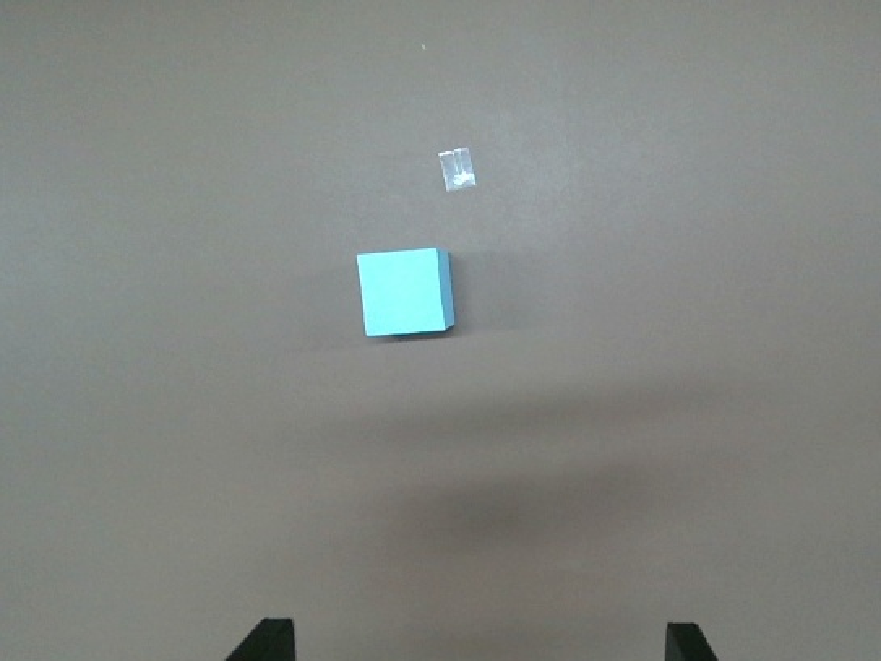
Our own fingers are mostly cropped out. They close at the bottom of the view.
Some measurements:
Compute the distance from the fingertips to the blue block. about 33.7 centimeters
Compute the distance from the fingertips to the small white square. about 40.4 centimeters
